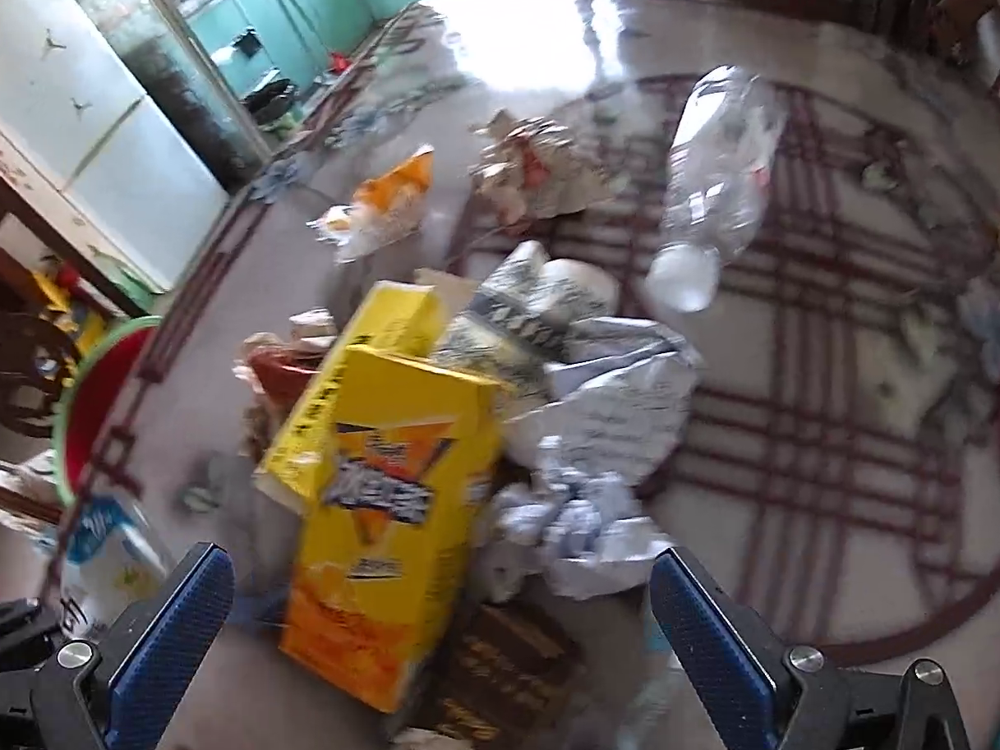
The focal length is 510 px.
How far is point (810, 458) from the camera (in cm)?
18.8
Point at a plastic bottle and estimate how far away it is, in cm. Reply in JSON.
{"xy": [720, 157], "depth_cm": 21.6}
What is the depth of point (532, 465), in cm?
18.7
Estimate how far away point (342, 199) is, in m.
0.37
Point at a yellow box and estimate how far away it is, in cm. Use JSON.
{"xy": [414, 431], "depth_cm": 16.8}
